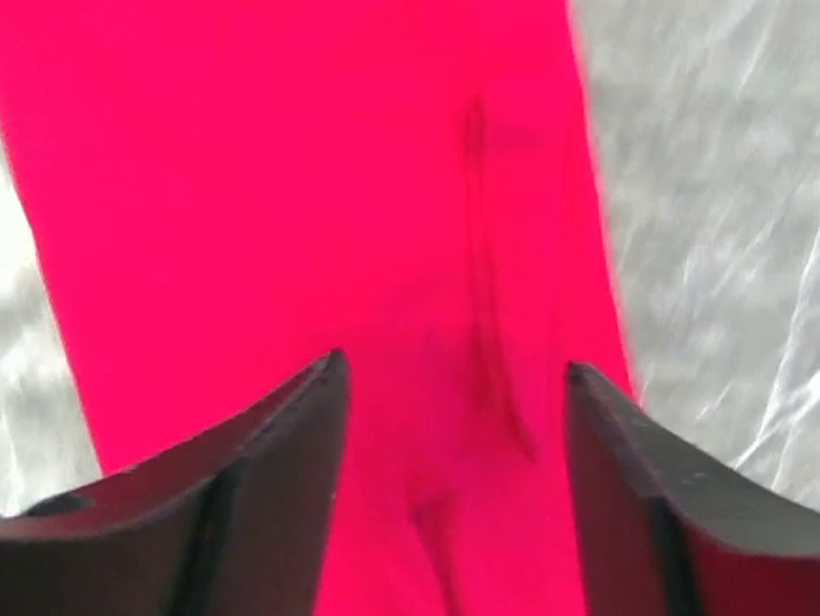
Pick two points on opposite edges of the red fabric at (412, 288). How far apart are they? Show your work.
Actual span ≈ 23.0 cm
Edge pixels: (66, 348), (604, 255)
Span in the image = √((604 − 66)² + (348 − 255)²) = 546 px
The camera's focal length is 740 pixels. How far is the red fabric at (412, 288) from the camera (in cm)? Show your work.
Depth = focal length × actual span ÷ span in the image = 740 × 23.0 ÷ 546 = 31.2 cm
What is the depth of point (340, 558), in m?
0.30
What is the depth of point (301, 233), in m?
0.30
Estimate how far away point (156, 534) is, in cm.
6.5
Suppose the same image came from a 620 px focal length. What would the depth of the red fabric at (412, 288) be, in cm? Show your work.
Depth = focal length × actual span ÷ span in the image = 620 × 23.0 ÷ 546 = 26.1 cm
